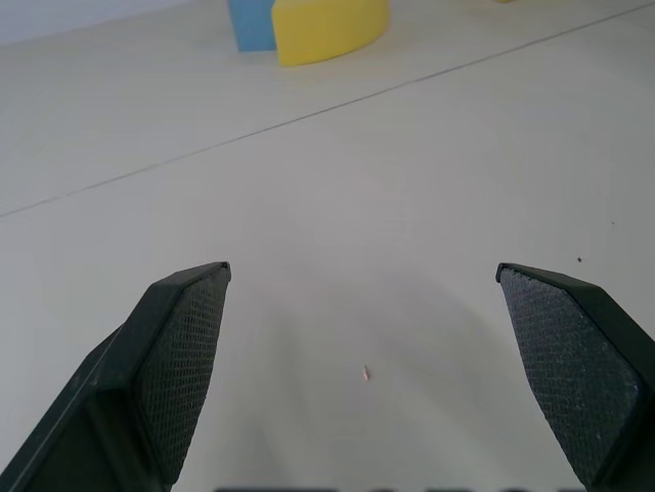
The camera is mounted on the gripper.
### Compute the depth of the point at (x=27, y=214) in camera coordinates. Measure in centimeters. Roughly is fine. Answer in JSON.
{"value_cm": 24}

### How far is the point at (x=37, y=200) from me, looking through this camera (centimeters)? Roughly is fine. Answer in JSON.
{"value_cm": 26}

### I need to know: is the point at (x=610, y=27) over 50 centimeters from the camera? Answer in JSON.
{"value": false}

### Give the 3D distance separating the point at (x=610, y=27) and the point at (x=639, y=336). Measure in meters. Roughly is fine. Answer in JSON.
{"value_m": 0.37}

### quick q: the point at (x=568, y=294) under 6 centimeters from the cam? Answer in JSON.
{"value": false}

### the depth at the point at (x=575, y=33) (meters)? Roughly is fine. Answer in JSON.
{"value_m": 0.32}

